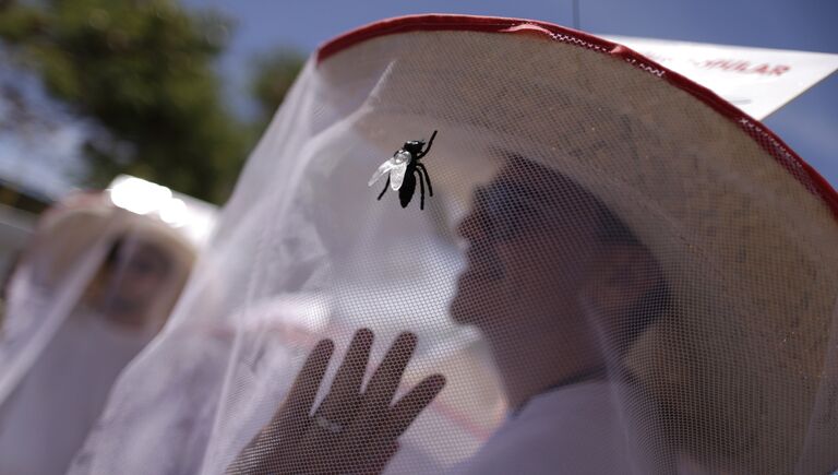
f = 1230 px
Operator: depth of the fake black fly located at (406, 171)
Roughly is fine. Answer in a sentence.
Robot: The depth is 83 cm.
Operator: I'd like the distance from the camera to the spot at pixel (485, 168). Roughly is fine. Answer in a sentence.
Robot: The depth is 83 cm.
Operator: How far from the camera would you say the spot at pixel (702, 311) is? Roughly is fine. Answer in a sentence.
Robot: I'd say 80 cm.
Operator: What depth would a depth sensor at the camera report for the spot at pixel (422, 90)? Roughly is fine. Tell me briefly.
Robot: 85 cm from the camera.
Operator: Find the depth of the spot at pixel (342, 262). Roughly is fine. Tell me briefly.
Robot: Close to 86 cm.
